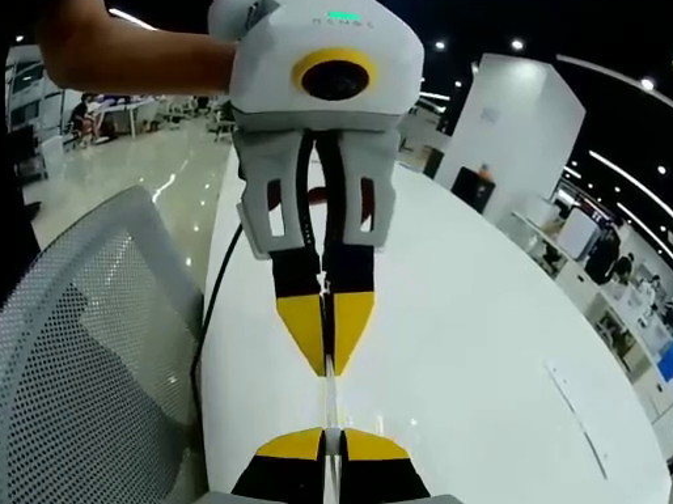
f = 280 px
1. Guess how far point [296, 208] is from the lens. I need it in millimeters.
approx. 138mm
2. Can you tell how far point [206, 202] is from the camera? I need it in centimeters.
approx. 231.0cm
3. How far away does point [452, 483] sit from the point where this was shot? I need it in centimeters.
approx. 19.0cm
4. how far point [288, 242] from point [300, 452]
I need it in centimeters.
approx. 9.8cm
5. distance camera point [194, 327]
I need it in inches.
approx. 11.4in
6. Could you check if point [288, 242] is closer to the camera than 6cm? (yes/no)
no
